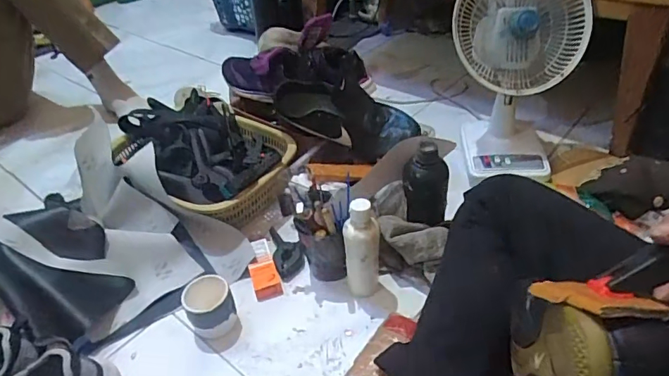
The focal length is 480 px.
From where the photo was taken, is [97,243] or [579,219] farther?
[97,243]

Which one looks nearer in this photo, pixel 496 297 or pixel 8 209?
pixel 496 297

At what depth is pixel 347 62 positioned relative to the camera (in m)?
0.865

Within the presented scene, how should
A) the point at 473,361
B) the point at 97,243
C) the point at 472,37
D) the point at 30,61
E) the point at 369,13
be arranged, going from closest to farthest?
the point at 473,361 → the point at 97,243 → the point at 472,37 → the point at 30,61 → the point at 369,13

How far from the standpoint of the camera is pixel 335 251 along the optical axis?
69.3cm

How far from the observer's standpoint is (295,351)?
2.143ft

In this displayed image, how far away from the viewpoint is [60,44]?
1.015 m

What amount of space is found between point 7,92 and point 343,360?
98.9cm

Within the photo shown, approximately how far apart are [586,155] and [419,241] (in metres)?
0.406

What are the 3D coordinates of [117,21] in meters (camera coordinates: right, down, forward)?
(-0.699, -0.536, 1.553)

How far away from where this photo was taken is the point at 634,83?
2.686 ft

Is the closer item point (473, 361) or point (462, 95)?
point (473, 361)

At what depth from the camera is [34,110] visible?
1147 millimetres

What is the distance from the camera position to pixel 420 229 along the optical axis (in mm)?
710

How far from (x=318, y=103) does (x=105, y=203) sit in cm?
40.2

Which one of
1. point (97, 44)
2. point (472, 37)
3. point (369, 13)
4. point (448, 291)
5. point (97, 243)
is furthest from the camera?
point (369, 13)

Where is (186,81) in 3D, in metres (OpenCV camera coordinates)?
(-0.402, -0.290, 1.315)

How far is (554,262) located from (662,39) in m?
0.487

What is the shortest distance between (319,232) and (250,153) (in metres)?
0.287

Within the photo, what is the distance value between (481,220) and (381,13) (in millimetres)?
1013

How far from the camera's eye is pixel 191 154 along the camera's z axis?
818 millimetres

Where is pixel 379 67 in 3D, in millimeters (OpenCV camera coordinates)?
(119, -321, 1283)

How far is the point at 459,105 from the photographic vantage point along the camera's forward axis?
1.057 m
